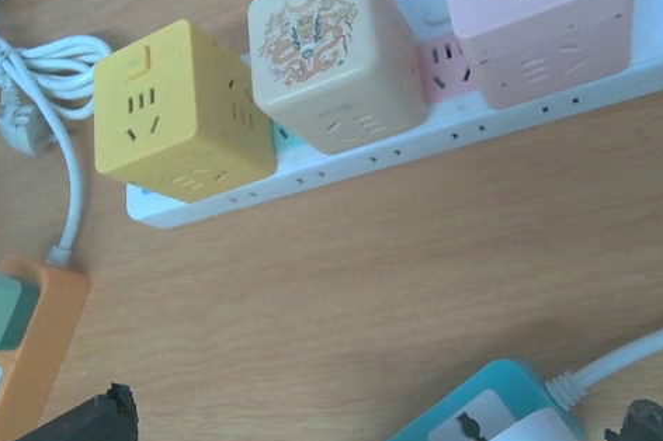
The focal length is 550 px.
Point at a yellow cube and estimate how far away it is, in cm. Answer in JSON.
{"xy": [186, 111], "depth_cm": 23.0}
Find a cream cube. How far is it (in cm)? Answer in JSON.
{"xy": [333, 55], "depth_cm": 20.6}
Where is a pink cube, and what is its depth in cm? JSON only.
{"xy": [530, 6], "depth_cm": 18.0}
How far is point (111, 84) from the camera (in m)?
0.251
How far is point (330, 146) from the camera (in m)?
0.256
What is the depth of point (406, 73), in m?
0.226
